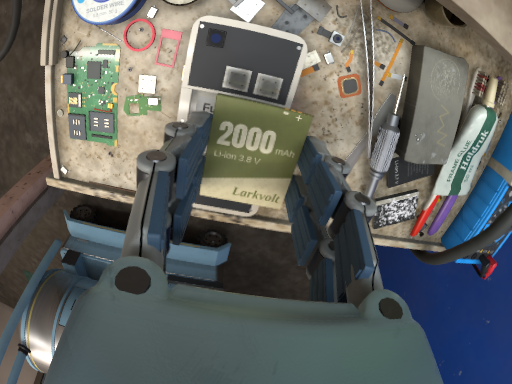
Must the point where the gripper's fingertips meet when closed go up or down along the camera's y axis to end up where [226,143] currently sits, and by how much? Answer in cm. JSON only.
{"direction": "up", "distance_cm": 1.8}

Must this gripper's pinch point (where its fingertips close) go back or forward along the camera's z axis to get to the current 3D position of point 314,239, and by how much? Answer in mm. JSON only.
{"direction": "back", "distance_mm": 28}

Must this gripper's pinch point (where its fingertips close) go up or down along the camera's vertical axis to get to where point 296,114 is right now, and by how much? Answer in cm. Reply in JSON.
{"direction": "up", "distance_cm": 3.3}

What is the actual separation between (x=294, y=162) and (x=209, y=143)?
0.05 meters

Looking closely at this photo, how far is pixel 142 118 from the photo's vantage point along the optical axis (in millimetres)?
176

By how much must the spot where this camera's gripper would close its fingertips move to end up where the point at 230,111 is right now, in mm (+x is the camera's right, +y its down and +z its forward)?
(-11, -34, -6)

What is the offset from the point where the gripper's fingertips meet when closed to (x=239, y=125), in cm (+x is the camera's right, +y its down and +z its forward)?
(-0.7, -2.7, -0.1)

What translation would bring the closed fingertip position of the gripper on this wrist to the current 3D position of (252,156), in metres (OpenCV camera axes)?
(0.001, -0.011, 0.010)

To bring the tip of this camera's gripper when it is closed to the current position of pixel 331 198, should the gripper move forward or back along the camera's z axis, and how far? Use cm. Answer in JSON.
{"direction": "back", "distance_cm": 4.1}

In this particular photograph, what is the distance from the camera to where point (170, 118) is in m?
0.18

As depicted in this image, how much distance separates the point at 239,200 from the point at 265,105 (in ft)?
0.22

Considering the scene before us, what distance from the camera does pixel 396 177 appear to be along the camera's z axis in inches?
8.04

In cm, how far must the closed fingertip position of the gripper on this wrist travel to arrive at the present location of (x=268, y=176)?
2.1

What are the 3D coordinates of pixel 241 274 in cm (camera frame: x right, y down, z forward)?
(-7.2, 41.0, 126.9)

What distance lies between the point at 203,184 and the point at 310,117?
0.258ft

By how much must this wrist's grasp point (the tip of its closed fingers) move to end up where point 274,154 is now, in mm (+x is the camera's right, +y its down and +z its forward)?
(14, -12, 9)

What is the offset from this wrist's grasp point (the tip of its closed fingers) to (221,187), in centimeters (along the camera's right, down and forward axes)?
(-2.0, 0.7, 2.1)

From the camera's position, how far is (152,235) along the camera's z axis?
62 mm

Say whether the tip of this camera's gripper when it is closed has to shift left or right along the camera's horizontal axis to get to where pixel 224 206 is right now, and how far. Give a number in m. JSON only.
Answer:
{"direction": "left", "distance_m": 0.022}

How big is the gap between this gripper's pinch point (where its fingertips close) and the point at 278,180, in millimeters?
26
